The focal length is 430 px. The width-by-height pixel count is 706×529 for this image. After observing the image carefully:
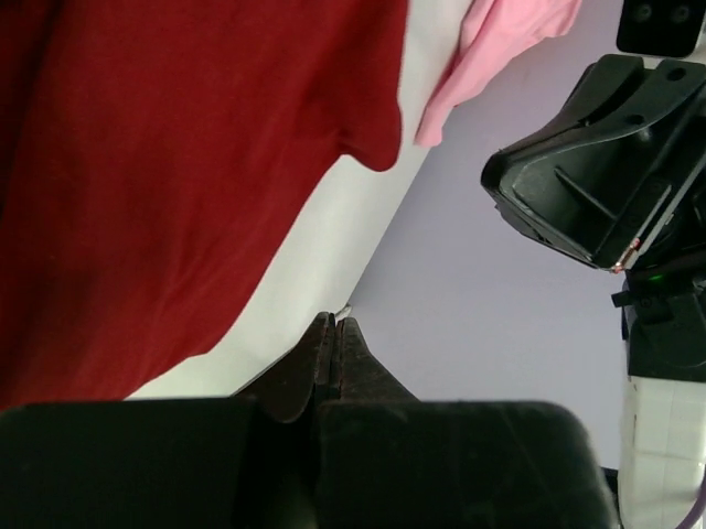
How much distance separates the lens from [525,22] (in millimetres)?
502

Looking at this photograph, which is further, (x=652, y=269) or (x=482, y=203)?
(x=482, y=203)

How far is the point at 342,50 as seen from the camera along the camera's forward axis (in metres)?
0.150

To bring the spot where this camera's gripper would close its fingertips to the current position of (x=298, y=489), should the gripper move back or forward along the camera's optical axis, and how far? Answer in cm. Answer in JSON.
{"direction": "back", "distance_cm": 8.8}

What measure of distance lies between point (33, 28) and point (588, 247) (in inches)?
8.32

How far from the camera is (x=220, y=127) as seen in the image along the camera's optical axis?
13.1 cm

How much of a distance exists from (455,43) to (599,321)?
477 millimetres

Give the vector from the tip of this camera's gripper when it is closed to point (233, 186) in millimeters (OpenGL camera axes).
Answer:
(-39, 47, -7)

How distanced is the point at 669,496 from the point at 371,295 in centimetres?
52.8

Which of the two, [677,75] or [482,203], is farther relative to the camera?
[482,203]

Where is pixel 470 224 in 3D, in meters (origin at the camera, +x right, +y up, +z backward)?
(0.192, 0.078, -0.725)

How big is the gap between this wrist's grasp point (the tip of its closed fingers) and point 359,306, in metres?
0.663

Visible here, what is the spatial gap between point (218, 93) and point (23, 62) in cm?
4.7

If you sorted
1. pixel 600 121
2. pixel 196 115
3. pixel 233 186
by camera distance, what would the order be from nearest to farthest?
pixel 196 115, pixel 233 186, pixel 600 121

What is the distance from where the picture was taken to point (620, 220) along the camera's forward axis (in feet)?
0.662

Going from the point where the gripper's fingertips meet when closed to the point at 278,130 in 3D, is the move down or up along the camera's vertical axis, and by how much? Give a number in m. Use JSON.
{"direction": "up", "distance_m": 0.069}

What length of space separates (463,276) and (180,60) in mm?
683

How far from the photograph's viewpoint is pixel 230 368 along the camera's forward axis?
14.97 inches

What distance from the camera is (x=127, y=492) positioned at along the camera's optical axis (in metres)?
0.030

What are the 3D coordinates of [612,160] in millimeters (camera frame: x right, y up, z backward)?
(116, 50, -193)

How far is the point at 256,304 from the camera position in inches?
13.84

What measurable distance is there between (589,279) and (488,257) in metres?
0.159

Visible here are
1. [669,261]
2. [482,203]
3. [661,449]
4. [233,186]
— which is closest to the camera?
[233,186]

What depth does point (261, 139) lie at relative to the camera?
0.502 ft

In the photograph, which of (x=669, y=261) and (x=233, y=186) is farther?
(x=669, y=261)

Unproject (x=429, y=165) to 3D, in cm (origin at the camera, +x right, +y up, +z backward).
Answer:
(12.3, 17.6, -72.4)

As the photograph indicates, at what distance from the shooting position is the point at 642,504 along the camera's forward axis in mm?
344
